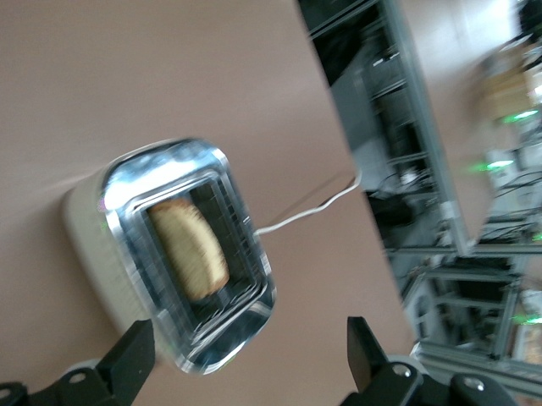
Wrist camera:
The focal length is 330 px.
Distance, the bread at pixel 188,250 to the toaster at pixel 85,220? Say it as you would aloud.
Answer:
twelve centimetres
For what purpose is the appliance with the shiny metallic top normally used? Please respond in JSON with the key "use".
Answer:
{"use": "toasting slices of bread"}
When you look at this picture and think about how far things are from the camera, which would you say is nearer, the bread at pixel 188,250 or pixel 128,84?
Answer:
the bread at pixel 188,250
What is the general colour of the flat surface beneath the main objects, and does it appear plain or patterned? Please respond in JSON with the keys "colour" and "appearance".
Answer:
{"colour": "light brown", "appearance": "plain"}
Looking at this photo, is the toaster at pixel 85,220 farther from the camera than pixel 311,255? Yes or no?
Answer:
no
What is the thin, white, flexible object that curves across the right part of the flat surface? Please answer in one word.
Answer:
Cord
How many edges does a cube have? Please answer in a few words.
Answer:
Twelve edges
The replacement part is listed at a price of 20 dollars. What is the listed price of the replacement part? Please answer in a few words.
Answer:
20 dollars
